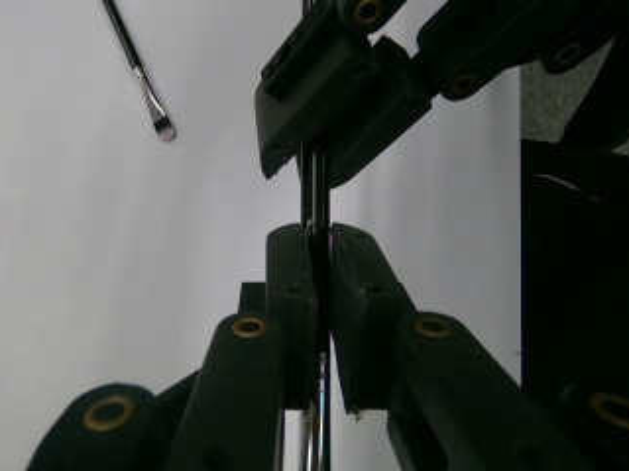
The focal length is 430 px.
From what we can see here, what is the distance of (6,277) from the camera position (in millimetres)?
218

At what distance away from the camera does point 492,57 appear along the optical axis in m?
0.10

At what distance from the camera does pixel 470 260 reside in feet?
0.74

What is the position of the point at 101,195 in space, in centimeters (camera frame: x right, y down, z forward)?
(-12.2, -2.3, 23.4)

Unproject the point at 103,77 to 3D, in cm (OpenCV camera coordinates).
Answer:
(-13.4, -10.0, 25.7)

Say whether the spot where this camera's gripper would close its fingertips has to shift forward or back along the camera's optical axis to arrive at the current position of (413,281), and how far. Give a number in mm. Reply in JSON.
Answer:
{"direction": "forward", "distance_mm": 109}

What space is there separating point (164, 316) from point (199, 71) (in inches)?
5.97

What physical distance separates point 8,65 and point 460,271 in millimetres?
304

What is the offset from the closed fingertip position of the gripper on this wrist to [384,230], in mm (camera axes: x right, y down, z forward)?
(38, -10, 117)

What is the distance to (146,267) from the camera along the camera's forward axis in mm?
222

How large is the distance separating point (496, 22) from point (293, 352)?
0.08m

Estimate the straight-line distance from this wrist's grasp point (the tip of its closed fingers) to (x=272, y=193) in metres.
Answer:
0.13

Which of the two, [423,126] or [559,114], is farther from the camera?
[559,114]

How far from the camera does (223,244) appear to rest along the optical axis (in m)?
0.23

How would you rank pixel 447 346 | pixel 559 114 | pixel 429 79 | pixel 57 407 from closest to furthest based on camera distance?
pixel 447 346 < pixel 429 79 < pixel 57 407 < pixel 559 114

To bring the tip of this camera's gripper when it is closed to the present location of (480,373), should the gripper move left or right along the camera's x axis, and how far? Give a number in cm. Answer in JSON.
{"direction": "right", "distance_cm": 2.5}

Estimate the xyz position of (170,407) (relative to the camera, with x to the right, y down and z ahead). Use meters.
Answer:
(-0.021, 0.025, 0.061)

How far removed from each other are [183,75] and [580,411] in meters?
0.26

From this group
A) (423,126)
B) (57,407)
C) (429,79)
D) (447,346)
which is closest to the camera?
(447,346)

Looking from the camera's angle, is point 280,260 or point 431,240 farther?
point 431,240

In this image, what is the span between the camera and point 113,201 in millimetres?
233

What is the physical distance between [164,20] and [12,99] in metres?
0.11

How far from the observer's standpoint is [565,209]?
356 millimetres

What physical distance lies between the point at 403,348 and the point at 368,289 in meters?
0.01

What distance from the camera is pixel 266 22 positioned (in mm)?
271

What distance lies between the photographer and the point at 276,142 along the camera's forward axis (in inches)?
4.16
